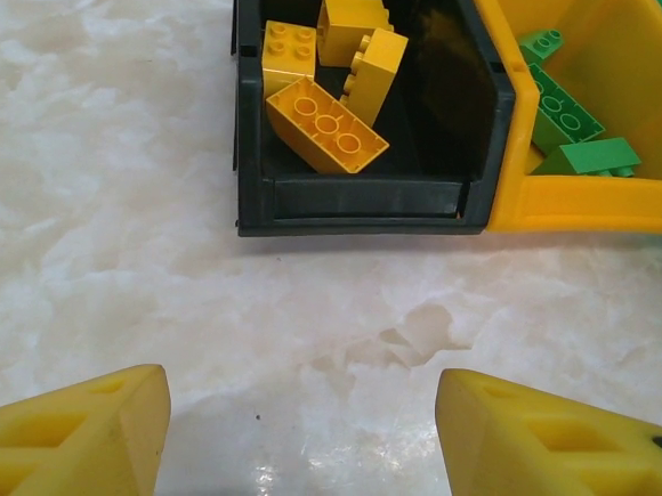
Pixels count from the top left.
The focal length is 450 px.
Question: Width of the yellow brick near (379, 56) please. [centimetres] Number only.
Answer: 2.4

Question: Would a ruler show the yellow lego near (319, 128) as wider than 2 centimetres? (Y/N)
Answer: Y

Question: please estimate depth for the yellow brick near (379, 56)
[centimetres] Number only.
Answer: 23.6

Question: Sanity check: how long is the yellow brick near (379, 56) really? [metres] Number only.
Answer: 0.047

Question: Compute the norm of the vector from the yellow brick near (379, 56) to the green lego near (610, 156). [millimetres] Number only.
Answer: 142

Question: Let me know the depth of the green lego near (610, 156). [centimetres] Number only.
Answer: 25.0

